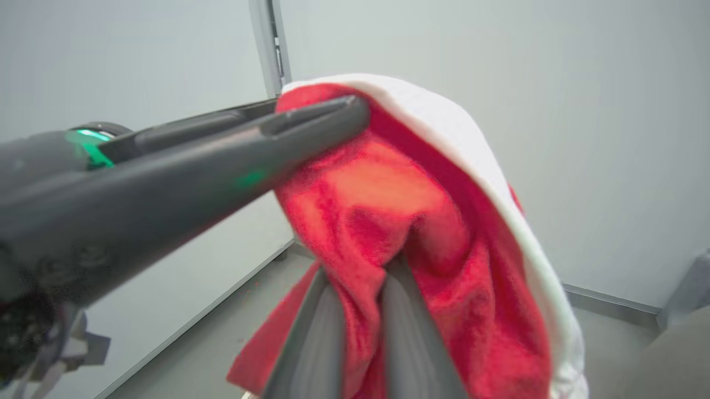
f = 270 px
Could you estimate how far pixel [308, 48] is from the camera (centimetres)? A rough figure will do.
Maybe 68cm.
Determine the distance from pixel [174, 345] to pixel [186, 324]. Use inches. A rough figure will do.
3in or so.
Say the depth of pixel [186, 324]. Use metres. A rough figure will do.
I'd estimate 0.61m.
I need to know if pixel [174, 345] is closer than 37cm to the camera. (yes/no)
no
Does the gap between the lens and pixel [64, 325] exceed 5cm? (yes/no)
yes
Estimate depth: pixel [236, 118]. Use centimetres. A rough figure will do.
About 12cm from the camera.
